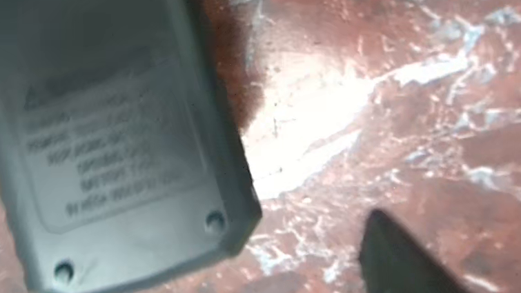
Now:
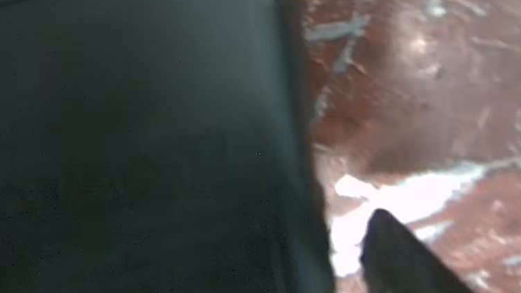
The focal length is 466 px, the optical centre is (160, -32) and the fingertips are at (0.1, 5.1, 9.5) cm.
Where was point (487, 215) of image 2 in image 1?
[383, 121]
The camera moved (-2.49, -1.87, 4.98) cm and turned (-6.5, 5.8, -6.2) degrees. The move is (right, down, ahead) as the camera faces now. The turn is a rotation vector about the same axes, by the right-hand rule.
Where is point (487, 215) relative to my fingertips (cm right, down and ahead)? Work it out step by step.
Same point in image 1: (383, 121)
Lens distortion: small
Without the rotation = (383, 121) rotated by (6.5, -5.8, 6.2) degrees = (308, 78)
Parallax in x = 308 - 487 = -179 px
Pixels from centre = 308 - 160 = 148 px
Depth = (focal length × move right - pixels from centre × move ahead) / parallax = (466 × (-2.49) - 148 × 4.98) / (-179) = (-1160.34 - 737.04) / (-179) = -1897.38 / (-179) = 10.6 cm
Right of the camera ≈ 7.5 cm
Down from the camera ≈ 5.3 cm
Offset = (right, down, depth) - fingertips = (7.5, 5.3, 10.6) - (0.1, 5.1, 9.5) = (7.4, 0.2, 1.1) cm
Is that point where the fingertips would close? no
